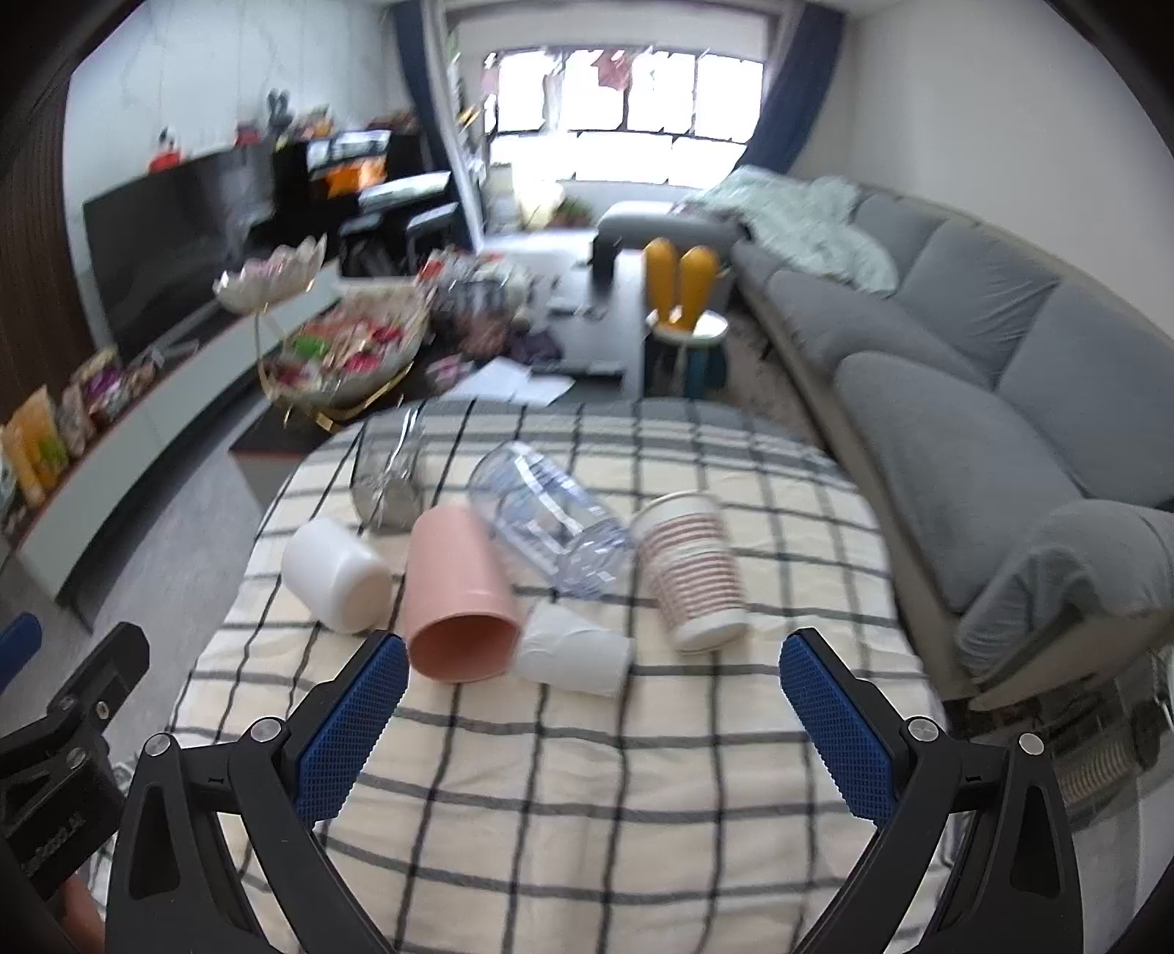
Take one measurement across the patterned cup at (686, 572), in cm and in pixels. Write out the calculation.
True span ≈ 5.8 cm
Edges: (650, 585), (733, 556)
Span in the image = √((733 - 650)² + (585 - 556)²) = 88 px
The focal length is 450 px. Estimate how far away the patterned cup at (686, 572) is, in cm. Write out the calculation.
Distance = focal length × true span / span in the image = 450 × 5.8 / 88 = 29.7 cm
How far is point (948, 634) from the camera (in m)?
0.536
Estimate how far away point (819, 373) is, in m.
1.113
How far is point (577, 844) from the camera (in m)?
0.201
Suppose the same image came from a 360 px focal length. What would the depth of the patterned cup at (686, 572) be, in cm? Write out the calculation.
Distance = focal length × true span / span in the image = 360 × 5.8 / 88 = 23.7 cm
